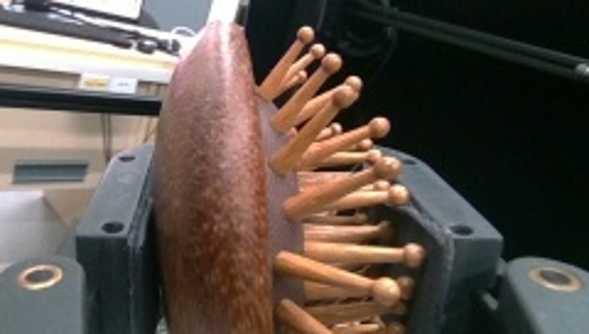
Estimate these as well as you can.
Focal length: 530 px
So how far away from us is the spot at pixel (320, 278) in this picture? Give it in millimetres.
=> Roughly 85 millimetres.
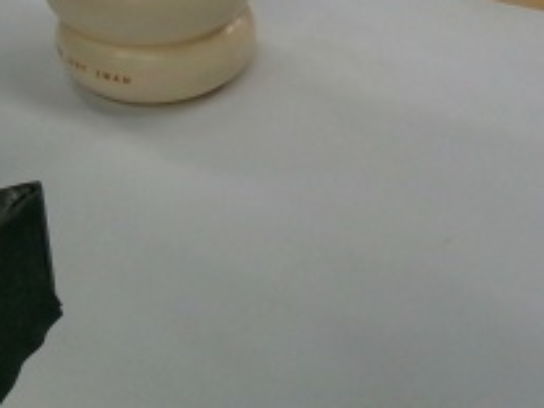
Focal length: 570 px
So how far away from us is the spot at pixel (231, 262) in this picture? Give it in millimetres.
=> Roughly 211 millimetres.
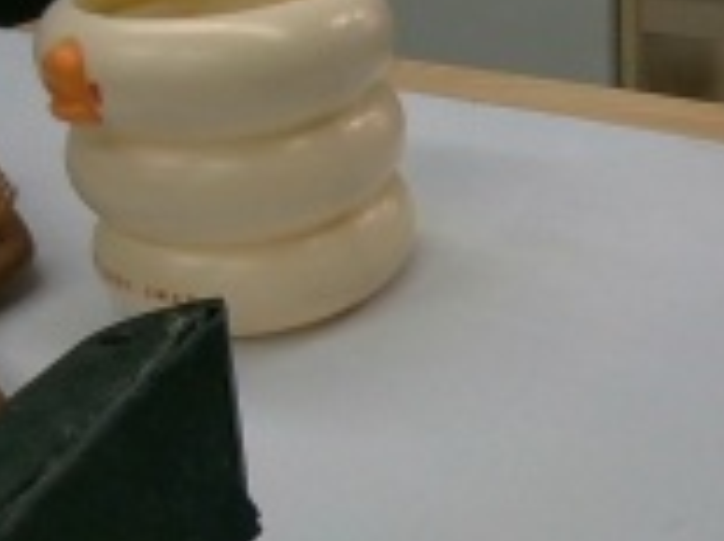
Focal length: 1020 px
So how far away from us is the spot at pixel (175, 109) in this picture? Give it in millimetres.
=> Roughly 289 millimetres.
